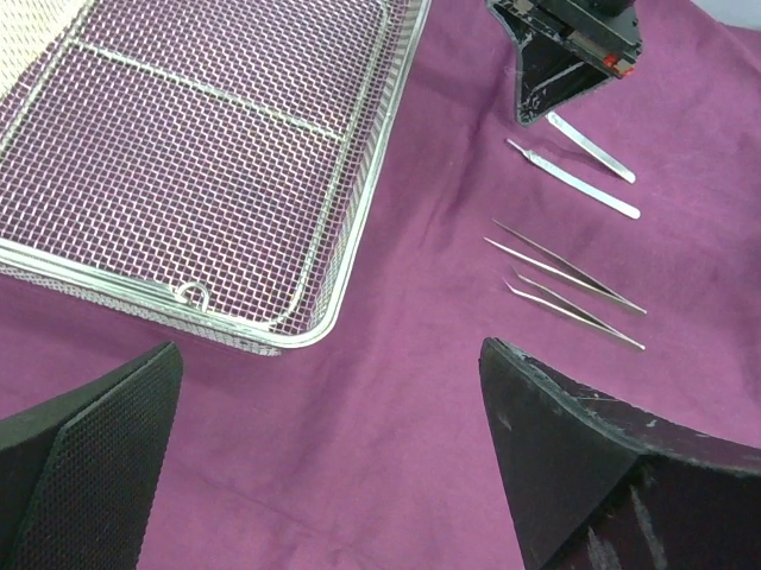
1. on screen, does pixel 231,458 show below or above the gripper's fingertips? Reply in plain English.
In the photo, pixel 231,458 is below the gripper's fingertips.
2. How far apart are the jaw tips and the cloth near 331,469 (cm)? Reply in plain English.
My estimate: 18.1 centimetres.
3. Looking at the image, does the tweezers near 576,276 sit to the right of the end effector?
Yes
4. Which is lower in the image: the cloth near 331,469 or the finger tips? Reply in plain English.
The cloth near 331,469 is lower in the image.
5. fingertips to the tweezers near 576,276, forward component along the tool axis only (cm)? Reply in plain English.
It's 17.1 centimetres.
